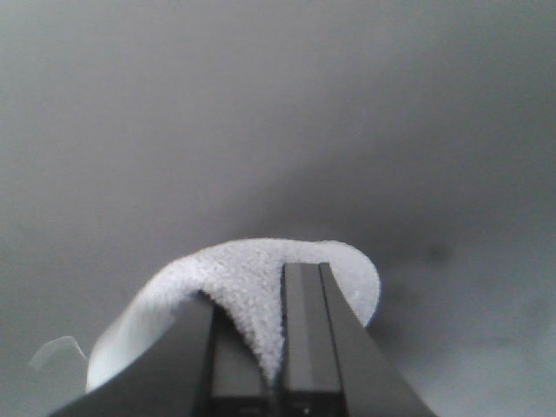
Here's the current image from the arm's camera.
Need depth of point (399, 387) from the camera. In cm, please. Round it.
7

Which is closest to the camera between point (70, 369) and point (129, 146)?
point (70, 369)

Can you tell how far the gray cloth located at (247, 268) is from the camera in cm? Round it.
11

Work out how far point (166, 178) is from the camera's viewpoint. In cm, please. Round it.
34

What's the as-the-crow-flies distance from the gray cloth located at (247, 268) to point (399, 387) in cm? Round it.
5

